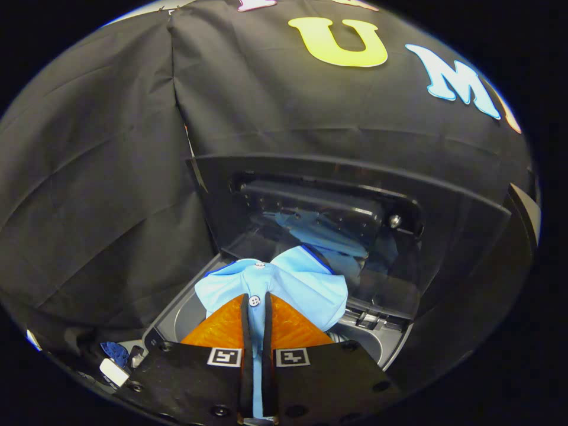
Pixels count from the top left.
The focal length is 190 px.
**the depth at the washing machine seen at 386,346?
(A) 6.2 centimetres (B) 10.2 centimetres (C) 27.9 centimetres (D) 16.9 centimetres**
D

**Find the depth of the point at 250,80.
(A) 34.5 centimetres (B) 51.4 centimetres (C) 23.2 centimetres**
B

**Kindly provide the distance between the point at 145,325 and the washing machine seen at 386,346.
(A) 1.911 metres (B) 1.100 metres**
B

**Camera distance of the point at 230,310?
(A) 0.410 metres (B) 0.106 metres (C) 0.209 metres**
B

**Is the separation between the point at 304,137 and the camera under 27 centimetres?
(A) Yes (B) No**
B

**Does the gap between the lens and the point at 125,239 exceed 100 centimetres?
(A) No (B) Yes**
A

